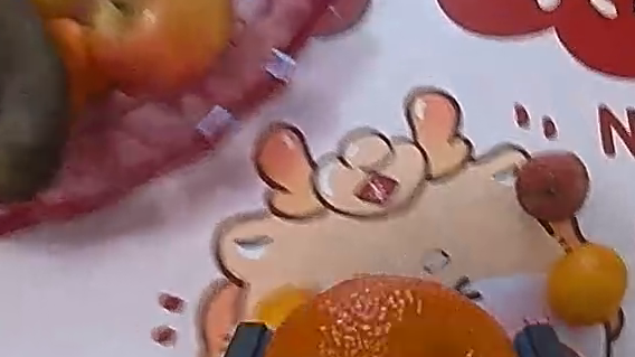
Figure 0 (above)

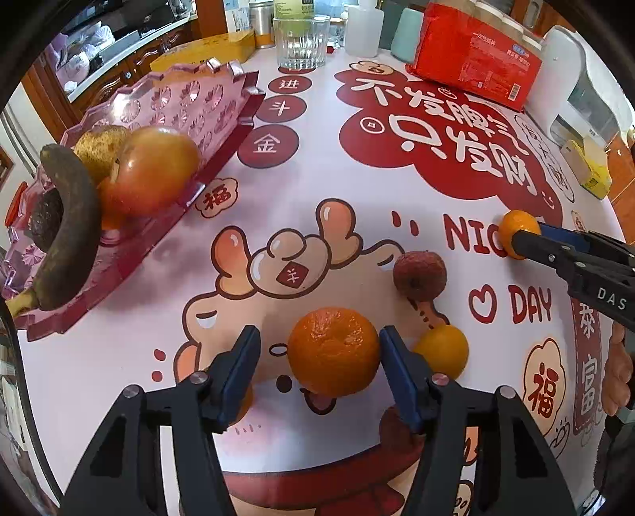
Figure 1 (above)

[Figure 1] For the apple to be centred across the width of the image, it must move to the right.
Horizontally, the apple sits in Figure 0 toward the left.
